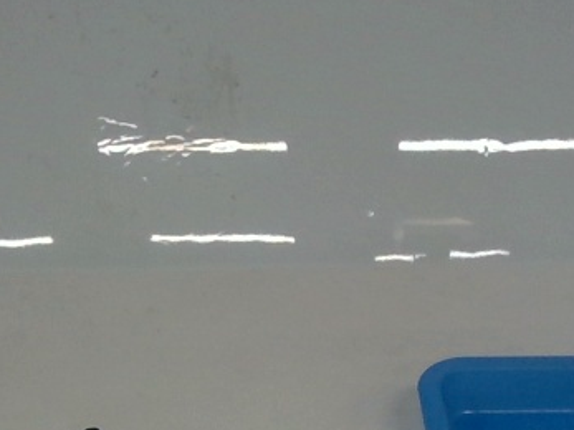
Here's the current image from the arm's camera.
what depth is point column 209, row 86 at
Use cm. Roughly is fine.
66
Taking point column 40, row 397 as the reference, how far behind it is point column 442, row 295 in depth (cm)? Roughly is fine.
11
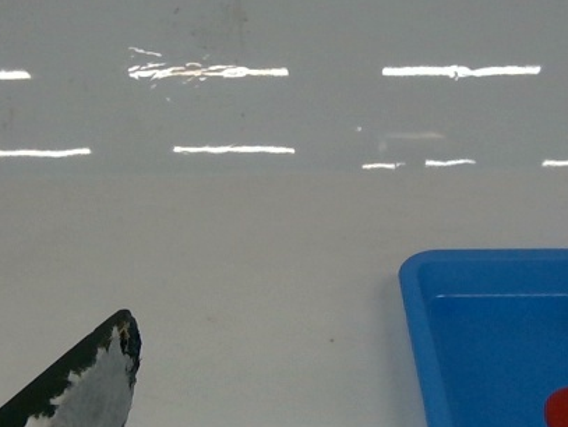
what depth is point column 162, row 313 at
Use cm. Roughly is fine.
44
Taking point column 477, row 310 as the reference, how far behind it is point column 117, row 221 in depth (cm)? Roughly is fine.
15
